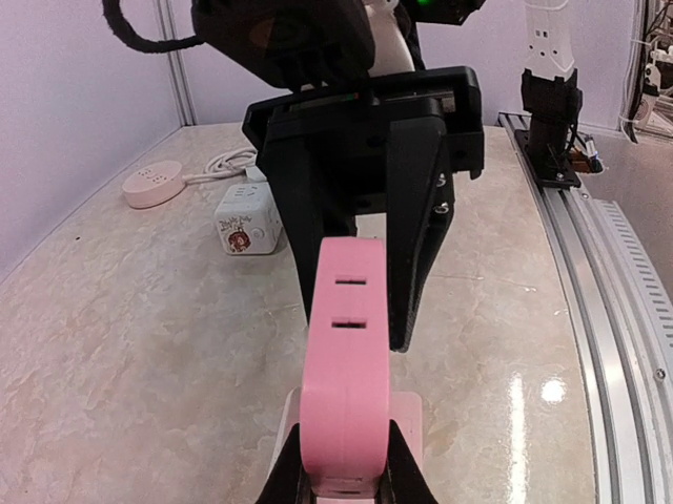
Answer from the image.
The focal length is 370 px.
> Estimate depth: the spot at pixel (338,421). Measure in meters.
0.061 meters.
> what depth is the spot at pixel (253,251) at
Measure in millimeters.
383 millimeters.
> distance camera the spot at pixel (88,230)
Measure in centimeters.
46.9 centimeters.
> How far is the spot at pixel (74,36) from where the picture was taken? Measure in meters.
0.474 meters.
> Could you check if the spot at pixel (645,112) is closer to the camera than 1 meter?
Yes.
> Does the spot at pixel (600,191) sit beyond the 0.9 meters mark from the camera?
No.
